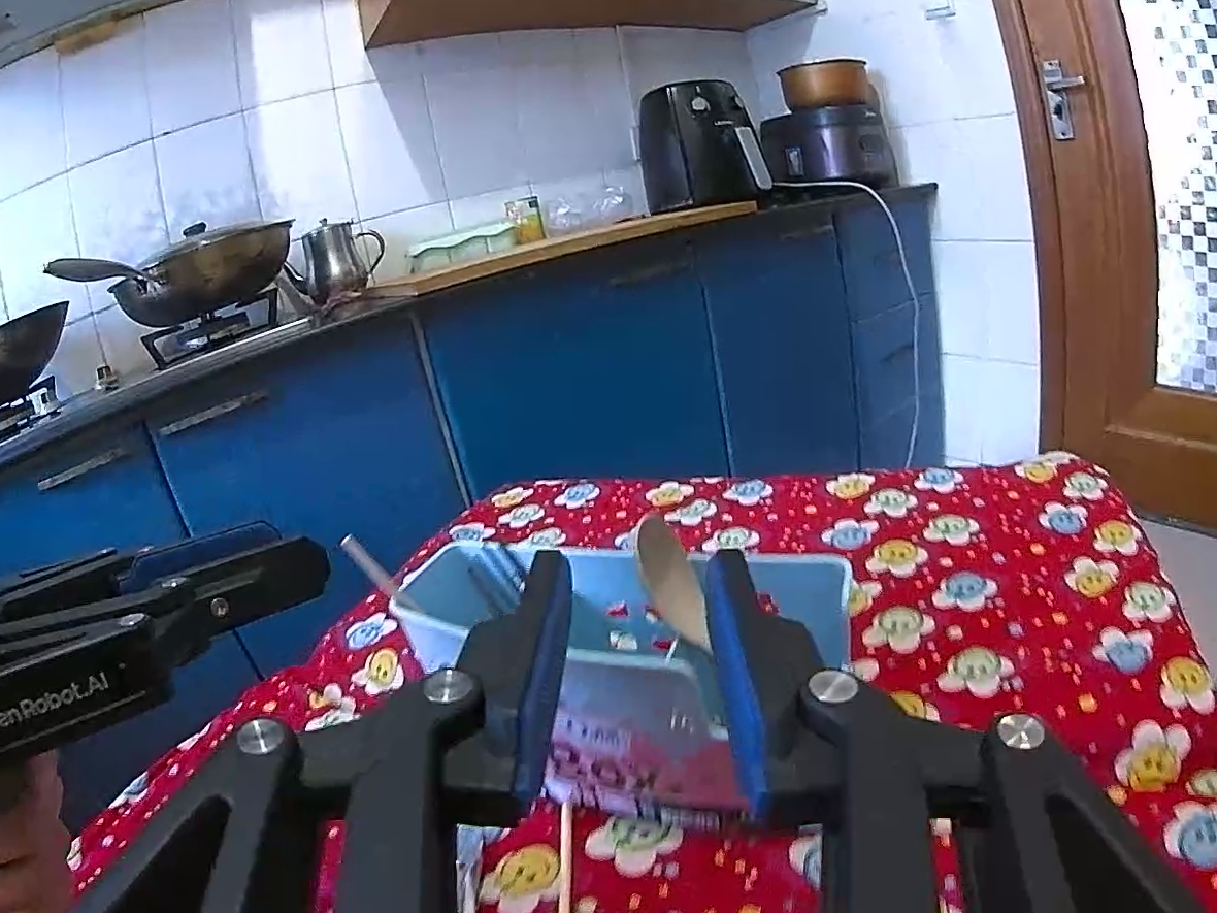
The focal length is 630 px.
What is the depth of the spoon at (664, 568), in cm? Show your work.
Real size ≈ 5.5 cm
Edge pixels: (644, 518), (696, 645)
Size in the image = √((696 − 644)² + (645 − 518)²) = 137 px
Depth = focal length × real size ÷ size in the image = 630 × 5.5 ÷ 137 = 25.3 cm
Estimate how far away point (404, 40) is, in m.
1.115
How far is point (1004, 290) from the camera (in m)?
1.310
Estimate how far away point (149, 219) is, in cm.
90.5
